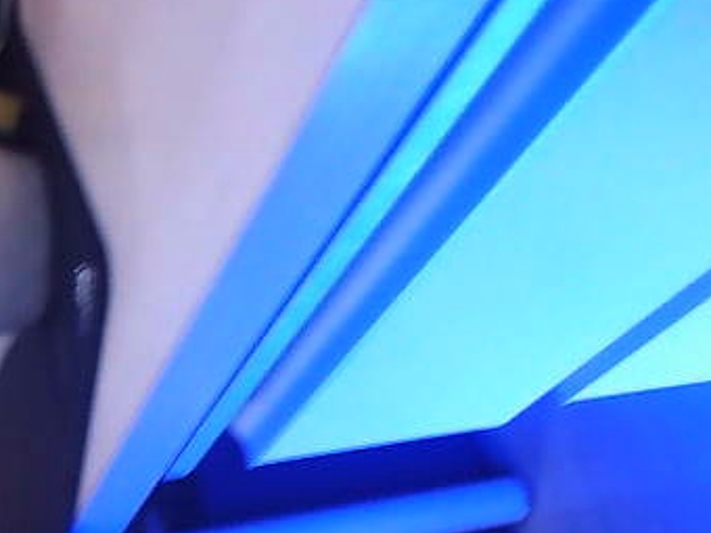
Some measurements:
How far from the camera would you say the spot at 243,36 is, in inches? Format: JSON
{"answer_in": 8.4}
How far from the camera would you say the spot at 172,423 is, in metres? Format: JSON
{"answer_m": 0.322}
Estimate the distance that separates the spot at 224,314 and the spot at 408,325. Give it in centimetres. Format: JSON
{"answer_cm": 7.4}
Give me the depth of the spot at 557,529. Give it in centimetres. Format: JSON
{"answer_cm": 131.1}
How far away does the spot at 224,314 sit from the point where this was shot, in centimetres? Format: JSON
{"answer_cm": 25.8}
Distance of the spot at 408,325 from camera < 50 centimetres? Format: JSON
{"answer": true}
